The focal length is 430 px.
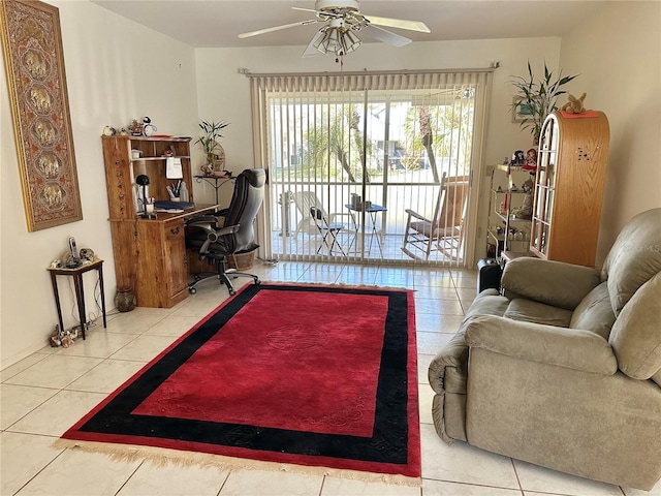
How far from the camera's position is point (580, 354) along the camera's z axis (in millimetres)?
1664

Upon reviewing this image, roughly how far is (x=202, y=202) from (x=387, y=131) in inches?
96.6

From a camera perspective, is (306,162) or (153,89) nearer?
(153,89)

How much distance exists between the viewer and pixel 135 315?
3719 mm

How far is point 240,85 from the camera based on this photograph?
17.1 feet

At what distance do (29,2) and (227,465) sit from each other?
3.16 meters

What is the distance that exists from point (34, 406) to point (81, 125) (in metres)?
2.12

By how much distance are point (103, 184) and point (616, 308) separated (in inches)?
147

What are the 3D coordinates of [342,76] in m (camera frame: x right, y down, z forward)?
(0.13, -1.94, 4.92)

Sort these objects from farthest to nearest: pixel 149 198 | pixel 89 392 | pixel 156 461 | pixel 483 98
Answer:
pixel 483 98 > pixel 149 198 > pixel 89 392 > pixel 156 461

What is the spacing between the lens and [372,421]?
7.36ft

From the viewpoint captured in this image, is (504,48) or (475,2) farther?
(504,48)

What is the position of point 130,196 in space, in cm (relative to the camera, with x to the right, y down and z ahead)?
(-171, -44, 371)

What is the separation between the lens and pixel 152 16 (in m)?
3.89

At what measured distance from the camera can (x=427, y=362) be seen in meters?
2.89

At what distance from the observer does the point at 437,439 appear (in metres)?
2.12

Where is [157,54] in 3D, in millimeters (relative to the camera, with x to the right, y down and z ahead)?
(-1762, -1972, 4426)

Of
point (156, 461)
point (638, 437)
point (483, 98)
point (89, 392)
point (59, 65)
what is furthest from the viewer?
point (483, 98)

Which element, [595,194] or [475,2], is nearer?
[595,194]

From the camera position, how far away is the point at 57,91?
3.15 metres

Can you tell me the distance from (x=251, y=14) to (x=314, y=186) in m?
2.01

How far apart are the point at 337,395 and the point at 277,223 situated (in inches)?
131

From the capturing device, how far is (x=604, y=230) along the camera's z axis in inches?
131
